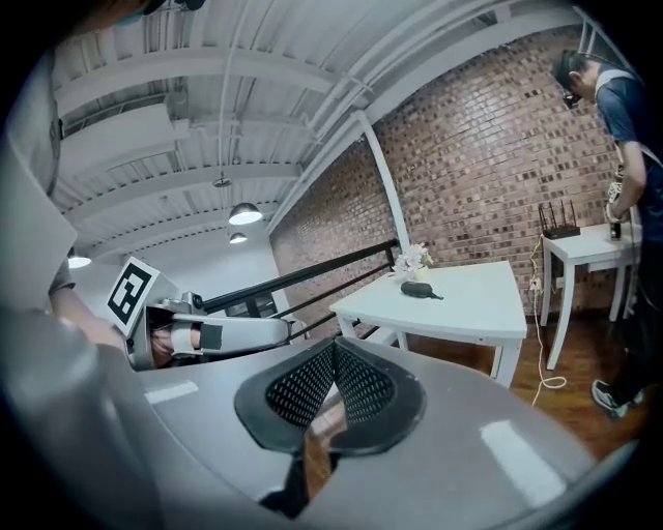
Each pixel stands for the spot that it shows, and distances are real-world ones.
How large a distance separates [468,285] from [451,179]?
3.695 feet

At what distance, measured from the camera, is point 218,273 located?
16.009ft

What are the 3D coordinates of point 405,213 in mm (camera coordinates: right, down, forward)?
(793, -530, 1582)

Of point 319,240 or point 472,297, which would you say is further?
point 319,240

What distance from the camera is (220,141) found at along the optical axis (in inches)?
49.08

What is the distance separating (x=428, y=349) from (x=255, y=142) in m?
3.454

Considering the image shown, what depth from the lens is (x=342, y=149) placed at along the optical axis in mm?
1996

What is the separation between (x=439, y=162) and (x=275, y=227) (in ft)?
17.037

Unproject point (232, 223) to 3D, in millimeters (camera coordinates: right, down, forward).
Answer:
(-1597, -621, 2195)

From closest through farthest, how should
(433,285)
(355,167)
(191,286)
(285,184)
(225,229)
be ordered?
1. (433,285)
2. (355,167)
3. (285,184)
4. (191,286)
5. (225,229)

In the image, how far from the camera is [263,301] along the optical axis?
5890mm

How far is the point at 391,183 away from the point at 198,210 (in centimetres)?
456.7

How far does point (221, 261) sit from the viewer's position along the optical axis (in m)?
4.991

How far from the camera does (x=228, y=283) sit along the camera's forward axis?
5061 mm

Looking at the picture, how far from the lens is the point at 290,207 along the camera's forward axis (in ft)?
12.695

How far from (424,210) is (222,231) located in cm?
630.7

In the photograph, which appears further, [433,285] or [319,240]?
[319,240]

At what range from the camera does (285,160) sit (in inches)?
107.18

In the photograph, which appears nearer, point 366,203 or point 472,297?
point 472,297

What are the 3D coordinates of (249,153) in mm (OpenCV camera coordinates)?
(-1424, -1841, 2148)

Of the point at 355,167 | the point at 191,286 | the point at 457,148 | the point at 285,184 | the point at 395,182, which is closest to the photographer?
the point at 457,148

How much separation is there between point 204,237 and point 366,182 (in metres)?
5.809

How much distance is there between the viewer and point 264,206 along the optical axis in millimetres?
4570
